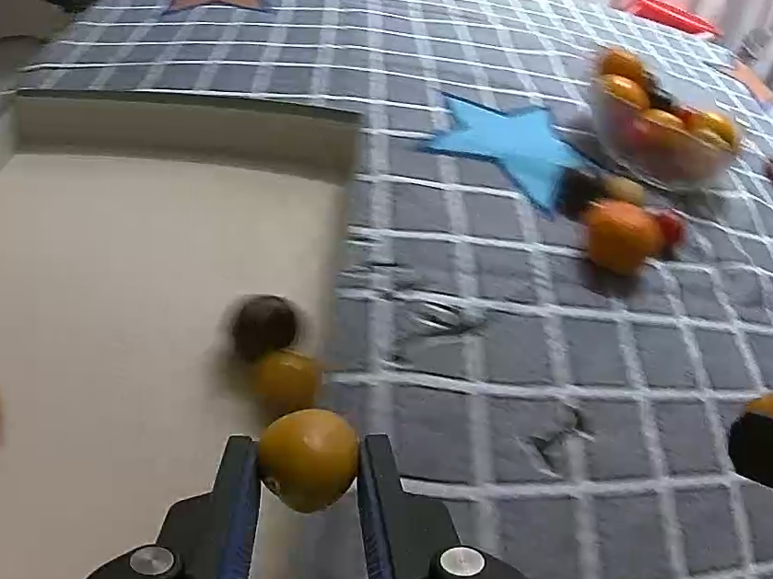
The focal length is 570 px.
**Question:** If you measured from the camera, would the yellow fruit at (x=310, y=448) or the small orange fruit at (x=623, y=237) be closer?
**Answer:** The yellow fruit is in front.

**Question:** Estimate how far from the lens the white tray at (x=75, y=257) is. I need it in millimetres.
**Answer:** That's 247 mm.

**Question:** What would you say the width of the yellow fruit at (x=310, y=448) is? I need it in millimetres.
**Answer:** Close to 21 mm.

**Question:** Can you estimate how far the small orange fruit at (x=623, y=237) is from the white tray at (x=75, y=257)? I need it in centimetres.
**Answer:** I get 25.8 cm.

